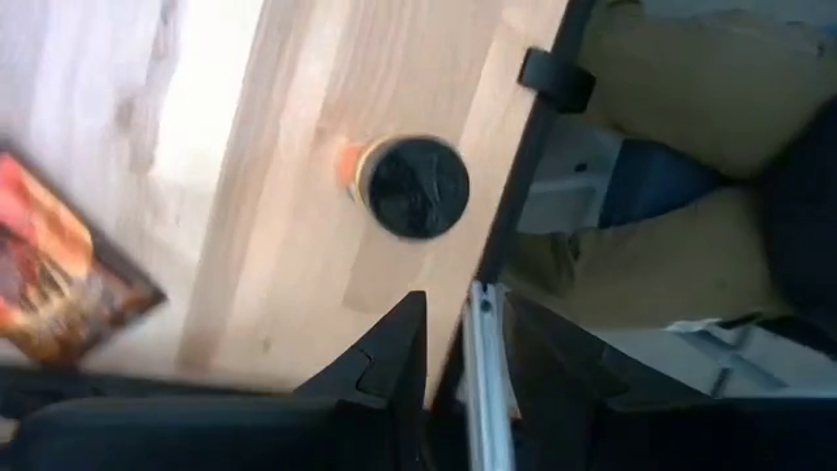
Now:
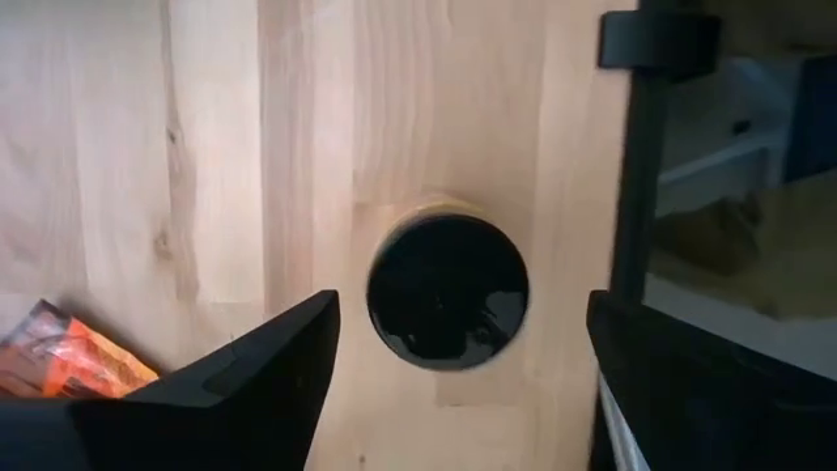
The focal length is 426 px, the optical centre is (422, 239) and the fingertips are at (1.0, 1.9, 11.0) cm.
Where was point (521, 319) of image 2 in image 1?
[459, 215]
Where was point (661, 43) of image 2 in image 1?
[559, 81]
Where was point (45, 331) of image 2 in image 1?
out of view
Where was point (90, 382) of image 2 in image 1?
[15, 223]
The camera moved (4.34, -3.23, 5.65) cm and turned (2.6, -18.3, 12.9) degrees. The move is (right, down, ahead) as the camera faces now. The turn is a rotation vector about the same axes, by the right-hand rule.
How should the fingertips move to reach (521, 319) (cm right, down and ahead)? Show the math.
In image 1: (459, 215)
Lens distortion: small
Corrected for the turn = (459, 215) rotated by (-2.6, 18.3, -12.9) degrees = (599, 209)
Disparity in y = 209 - 319 = -110 px
Pixels from centre = 209 - 239 = -30 px
Depth = (focal length * move down - pixels from centre * move ahead) / disparity = (426 * (-3.23) - (-30) * 5.65) / (-110) = (-1375.98 - (-169.5)) / (-110) = -1206.48 / (-110) = 11.0 cm
Right of the camera = (x - centre x) * depth / focal length = (521 - 422) * 11.0 / 426 = 2.6 cm
Down from the camera = (y - centre y) * depth / focal length = (319 - 239) * 11.0 / 426 = 2.1 cm
Offset = (right, down, depth) - fingertips = (2.6, 2.1, 11.0) - (1.0, 1.9, 11.0) = (1.6, 0.2, 0.0) cm
If I closed now, would that point be between the fingertips? yes
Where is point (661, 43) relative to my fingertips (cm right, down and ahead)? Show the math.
In image 1: (559, 81)
Lens distortion: small
Corrected for the turn = (559, 81) rotated by (-2.6, 18.3, -12.9) degrees = (681, 33)
Disparity in x = 681 - 661 = 20 px
Pixels from centre = 681 - 422 = 259 px
Depth = (focal length * move right - pixels from centre * move ahead) / disparity = (426 * 4.34 - 259 * 5.65) / 20 = (1848.84 - 1463.35) / 20 = 385.49 / 20 = 19.3 cm
Right of the camera: about 11.0 cm
Down from the camera: about -9.0 cm
Offset = (right, down, depth) - fingertips = (11.0, -9.0, 19.3) - (1.0, 1.9, 11.0) = (10.0, -10.9, 8.3) cm
If I closed now, would that point be between the fingertips? no
